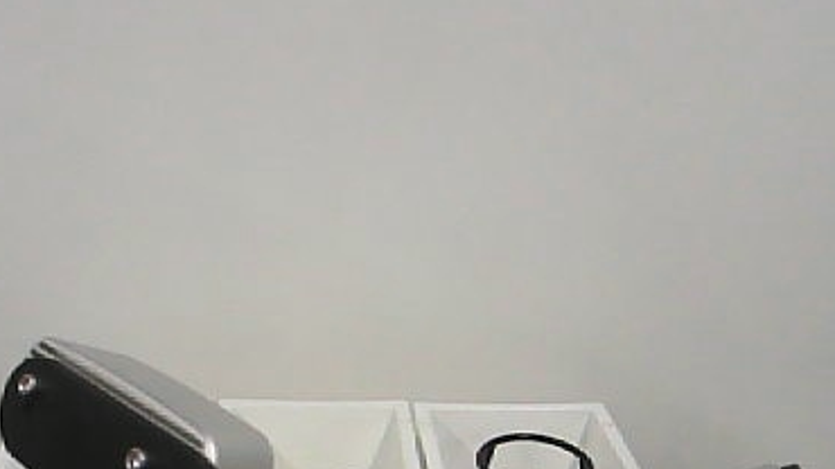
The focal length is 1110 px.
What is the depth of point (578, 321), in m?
0.931
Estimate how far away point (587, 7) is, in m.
0.832
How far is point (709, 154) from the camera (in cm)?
88.1
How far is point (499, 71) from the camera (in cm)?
84.9
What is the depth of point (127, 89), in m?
0.855
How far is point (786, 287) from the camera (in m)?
0.926
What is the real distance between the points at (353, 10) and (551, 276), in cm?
26.7
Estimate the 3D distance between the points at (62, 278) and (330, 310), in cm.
22.4
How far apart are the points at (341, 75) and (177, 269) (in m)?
0.207
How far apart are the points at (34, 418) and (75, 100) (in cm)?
65.4
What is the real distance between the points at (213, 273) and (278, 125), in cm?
13.5
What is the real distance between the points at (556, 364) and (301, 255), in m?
0.237
